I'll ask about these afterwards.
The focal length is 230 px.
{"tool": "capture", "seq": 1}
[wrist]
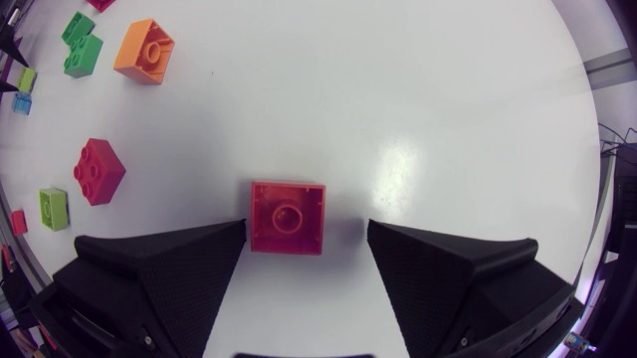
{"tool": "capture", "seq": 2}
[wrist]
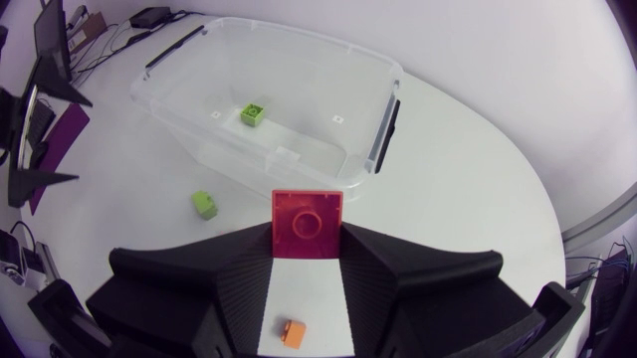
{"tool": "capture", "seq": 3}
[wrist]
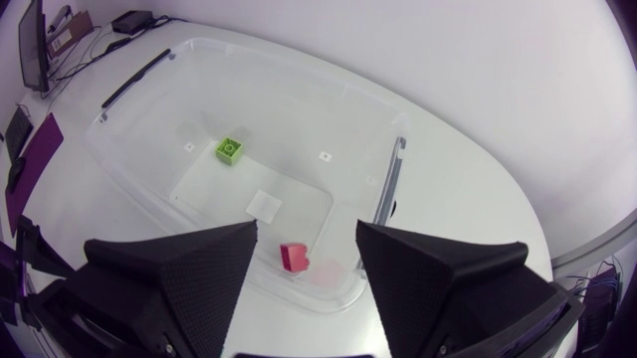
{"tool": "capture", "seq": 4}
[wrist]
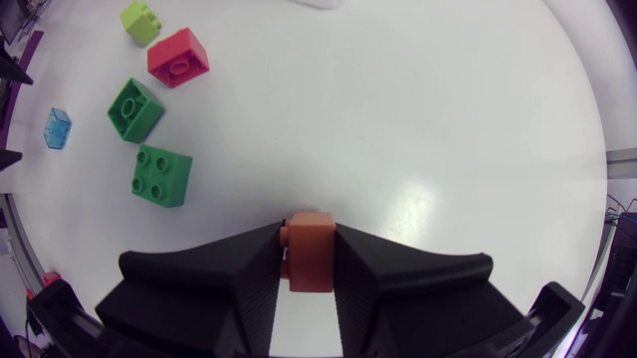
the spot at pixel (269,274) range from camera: 7 cm.
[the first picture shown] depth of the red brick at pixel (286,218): 11 cm.
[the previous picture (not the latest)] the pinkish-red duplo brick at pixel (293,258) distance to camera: 25 cm.
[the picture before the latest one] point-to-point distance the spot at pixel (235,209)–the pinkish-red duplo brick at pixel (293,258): 12 cm.
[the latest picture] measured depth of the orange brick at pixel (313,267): 9 cm.
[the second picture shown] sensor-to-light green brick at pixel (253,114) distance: 38 cm.
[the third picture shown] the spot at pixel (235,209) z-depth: 31 cm.
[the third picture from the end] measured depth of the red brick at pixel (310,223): 10 cm.
